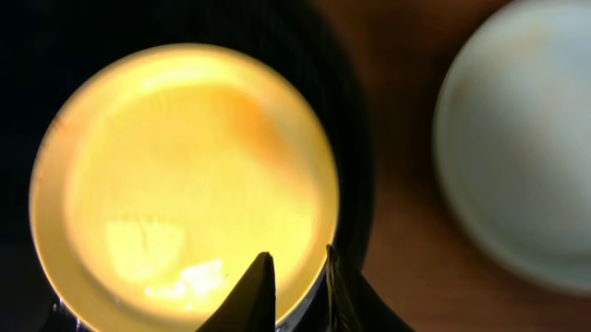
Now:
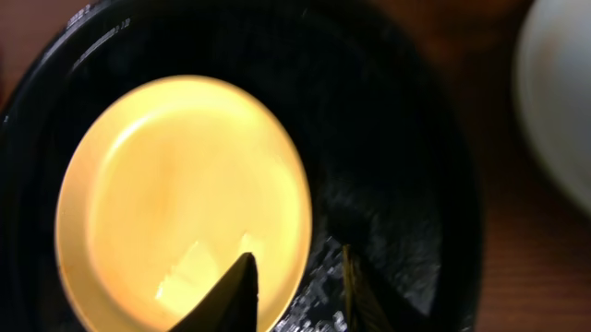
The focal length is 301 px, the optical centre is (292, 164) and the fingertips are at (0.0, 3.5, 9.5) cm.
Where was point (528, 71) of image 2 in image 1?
[444, 113]
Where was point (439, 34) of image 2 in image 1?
[375, 63]
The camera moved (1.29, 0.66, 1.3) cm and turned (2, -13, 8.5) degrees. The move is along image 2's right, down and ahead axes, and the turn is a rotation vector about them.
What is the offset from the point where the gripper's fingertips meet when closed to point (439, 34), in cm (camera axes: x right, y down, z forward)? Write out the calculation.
Same point in image 1: (375, 63)
Lens distortion: too large to triangulate
Depth by eye ≈ 18.8 cm
Right of the camera = (x - centre x) · depth / focal length = (439 - 292) · 18.8 / 301 = 9.2 cm
Down from the camera = (y - centre y) · depth / focal length = (34 - 164) · 18.8 / 301 = -8.1 cm
Offset = (right, down, depth) - fingertips = (9.2, -8.1, 18.8) - (0.0, 3.5, 9.5) = (9.2, -11.6, 9.3) cm
Between the fingers? no
